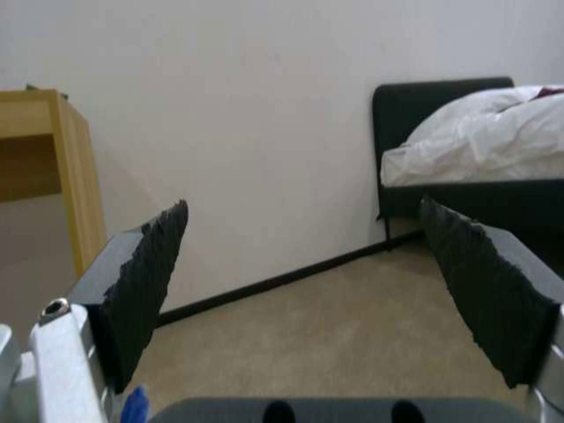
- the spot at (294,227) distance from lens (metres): 1.73
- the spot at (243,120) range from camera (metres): 1.62
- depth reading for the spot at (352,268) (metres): 1.74
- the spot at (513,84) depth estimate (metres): 2.51
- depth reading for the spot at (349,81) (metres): 1.87
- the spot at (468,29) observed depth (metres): 2.28
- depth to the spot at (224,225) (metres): 1.58
